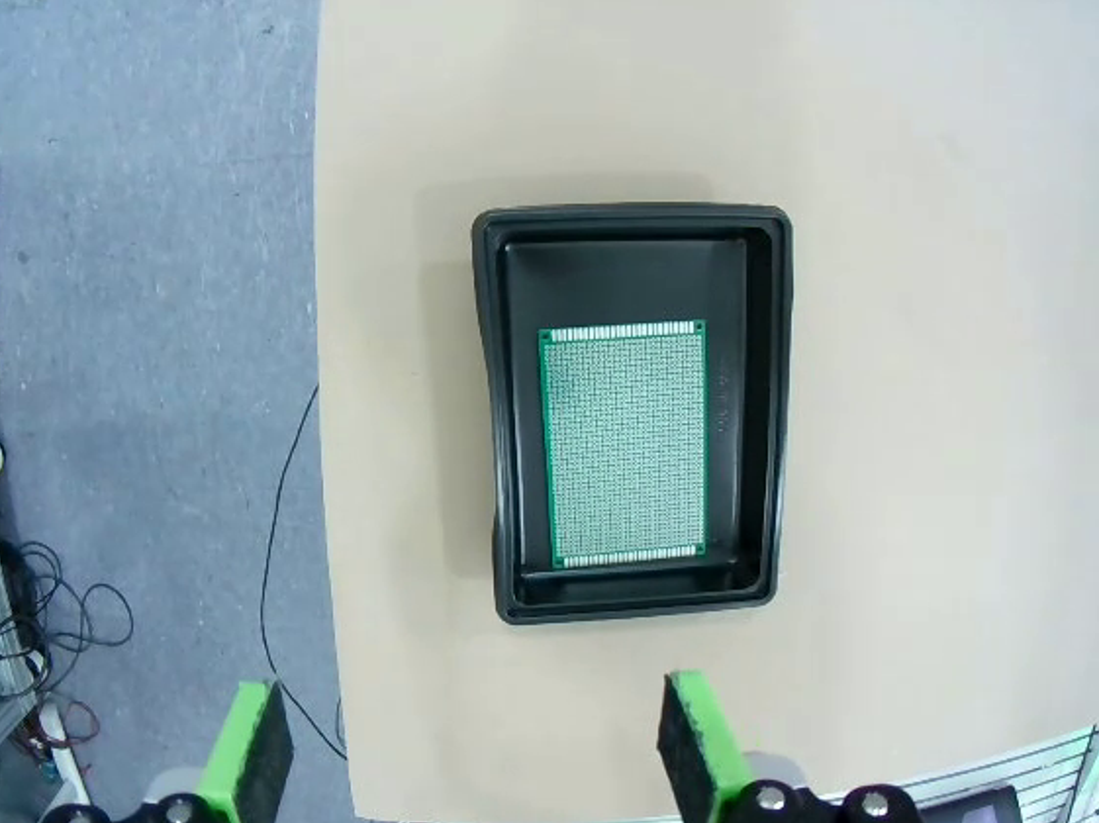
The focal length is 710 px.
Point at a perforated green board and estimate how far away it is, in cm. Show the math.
Pixel: (623, 385)
Edge pixels: (621, 326), (634, 561)
Span in the image = √((634 - 621)² + (561 - 326)²) = 235 px
Actual span ≈ 11.8 cm
Depth = focal length · actual span / span in the image = 710 · 11.8 / 235 = 35.7 cm
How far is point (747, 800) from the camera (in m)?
0.091
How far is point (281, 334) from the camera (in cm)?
119.3
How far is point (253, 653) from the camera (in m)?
1.379
